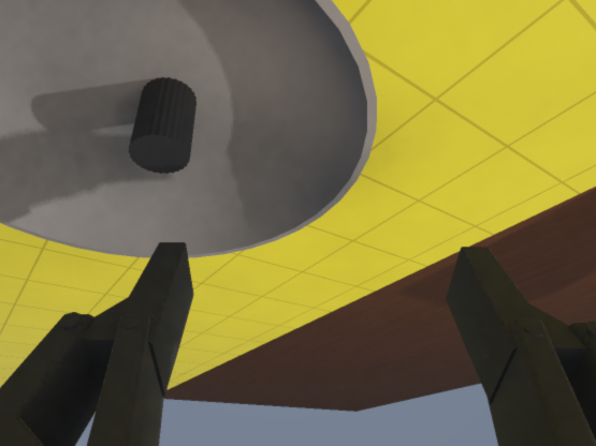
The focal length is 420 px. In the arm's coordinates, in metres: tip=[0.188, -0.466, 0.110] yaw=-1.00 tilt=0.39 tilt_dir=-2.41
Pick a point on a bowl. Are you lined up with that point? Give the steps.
Bowl: pixel (87, 63)
Where the gripper would land: (307, 147)
Offset right in the image ≈ -0.079 m
Offset up in the image ≈ 0.034 m
Image right, in the arm's axes = (cos(yaw), sin(yaw)) = (cos(-1.00), sin(-1.00)) = (0.540, -0.841)
Image up, in the arm's axes = (-sin(yaw), cos(yaw)) = (0.841, 0.540)
Move = offset right × image right + offset up × image up = -0.079 × (0.540, -0.841) + 0.034 × (0.841, 0.540) = (-0.014, 0.085) m
Target = tip + move = (0.188, -0.466) + (-0.014, 0.085) = (0.174, -0.381) m
Length of the move = √((-0.014)² + 0.085²) = 0.086 m
Lined up (within 0.02 m)? 0.086 ≥ 0.02, so no
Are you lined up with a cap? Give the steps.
Cap: pixel (163, 125)
Where the gripper would land: (307, 147)
Offset right in the image ≈ -0.051 m
Offset up in the image ≈ 0.027 m
Image right, in the arm's axes = (cos(yaw), sin(yaw)) = (cos(-1.00), sin(-1.00)) = (0.540, -0.841)
Image up, in the arm's axes = (-sin(yaw), cos(yaw)) = (0.841, 0.540)
Move = offset right × image right + offset up × image up = -0.051 × (0.540, -0.841) + 0.027 × (0.841, 0.540) = (-0.005, 0.057) m
Target = tip + move = (0.188, -0.466) + (-0.005, 0.057) = (0.183, -0.409) m
Length of the move = √((-0.005)² + 0.057²) = 0.057 m
Lined up (within 0.02 m)? 0.057 ≥ 0.02, so no
